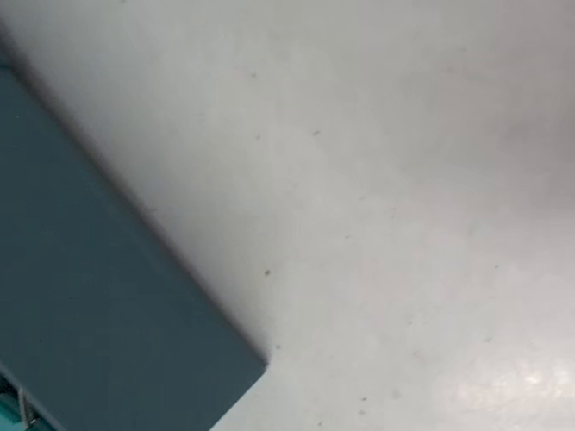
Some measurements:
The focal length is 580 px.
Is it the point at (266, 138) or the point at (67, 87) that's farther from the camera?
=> point at (67, 87)
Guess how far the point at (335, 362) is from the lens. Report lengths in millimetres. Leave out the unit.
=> 188
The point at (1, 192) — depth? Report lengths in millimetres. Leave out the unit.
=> 197
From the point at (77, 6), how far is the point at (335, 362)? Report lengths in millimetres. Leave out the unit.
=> 126
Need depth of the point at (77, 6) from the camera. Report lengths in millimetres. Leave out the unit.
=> 201
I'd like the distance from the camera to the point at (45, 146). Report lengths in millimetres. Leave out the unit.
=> 212
